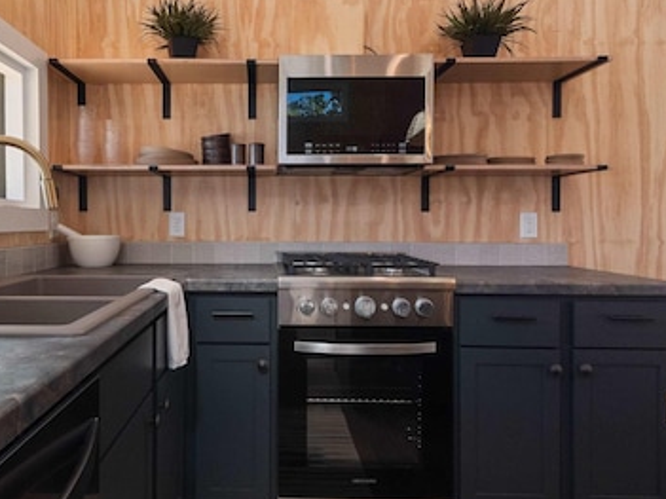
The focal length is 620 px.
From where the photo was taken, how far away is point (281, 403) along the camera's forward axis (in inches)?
83.6

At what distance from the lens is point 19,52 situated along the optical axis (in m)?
2.27

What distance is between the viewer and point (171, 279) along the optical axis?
2.03 meters

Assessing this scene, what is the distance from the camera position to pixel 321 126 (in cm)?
246

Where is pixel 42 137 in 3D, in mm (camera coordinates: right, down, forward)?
(-1151, -440, 2480)

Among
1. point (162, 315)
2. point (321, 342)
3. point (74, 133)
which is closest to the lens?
point (162, 315)

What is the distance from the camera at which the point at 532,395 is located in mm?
2155

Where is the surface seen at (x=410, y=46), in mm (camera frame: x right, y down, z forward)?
(352, -919, 2896)

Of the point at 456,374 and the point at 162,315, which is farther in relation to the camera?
the point at 456,374

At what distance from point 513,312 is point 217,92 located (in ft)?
5.38

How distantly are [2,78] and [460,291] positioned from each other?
189 centimetres

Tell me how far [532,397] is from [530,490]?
1.07 feet

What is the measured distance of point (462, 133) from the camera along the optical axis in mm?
2881

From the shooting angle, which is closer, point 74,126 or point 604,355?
point 604,355

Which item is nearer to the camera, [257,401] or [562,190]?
[257,401]

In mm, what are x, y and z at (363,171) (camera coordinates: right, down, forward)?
(128, -329, 2696)

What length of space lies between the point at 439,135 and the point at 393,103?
1.57 ft

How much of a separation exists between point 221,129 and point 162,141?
0.27 meters

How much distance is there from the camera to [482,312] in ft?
7.08

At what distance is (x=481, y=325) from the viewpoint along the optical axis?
2159mm

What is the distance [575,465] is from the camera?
2.14m

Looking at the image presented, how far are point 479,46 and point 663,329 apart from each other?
4.32ft

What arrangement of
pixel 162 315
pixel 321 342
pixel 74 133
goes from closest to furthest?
1. pixel 162 315
2. pixel 321 342
3. pixel 74 133
